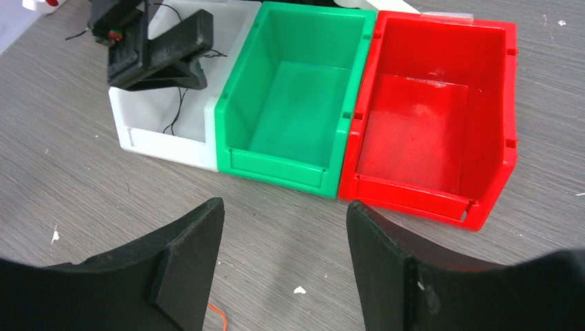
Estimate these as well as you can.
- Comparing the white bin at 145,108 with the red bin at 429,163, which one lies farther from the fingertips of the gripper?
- The white bin
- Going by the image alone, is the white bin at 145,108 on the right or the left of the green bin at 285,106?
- Left
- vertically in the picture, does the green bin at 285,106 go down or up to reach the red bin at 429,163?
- Down
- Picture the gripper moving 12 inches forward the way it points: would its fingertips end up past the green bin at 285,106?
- Yes
